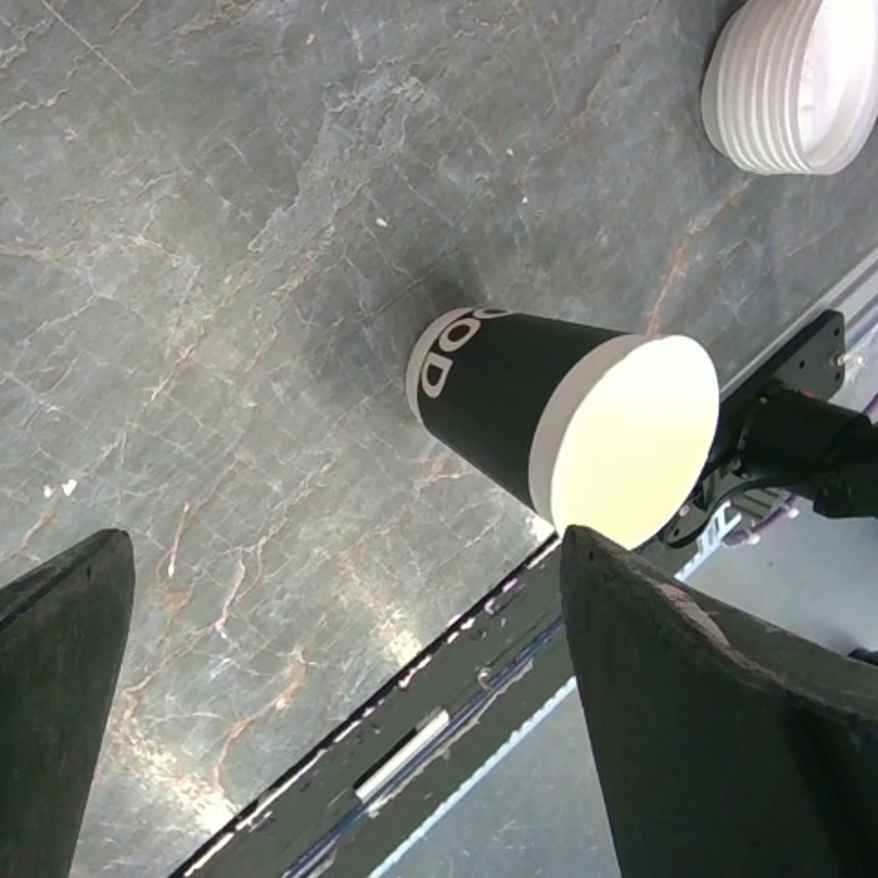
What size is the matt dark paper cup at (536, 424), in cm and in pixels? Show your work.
Physical size ≈ 12.5 cm
Opposite edges: (410, 405), (709, 450)
Apparent size = √((709 - 410)² + (450 - 405)²) = 302 px
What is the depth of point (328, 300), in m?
0.328
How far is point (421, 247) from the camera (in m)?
0.344
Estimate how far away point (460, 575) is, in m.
0.434
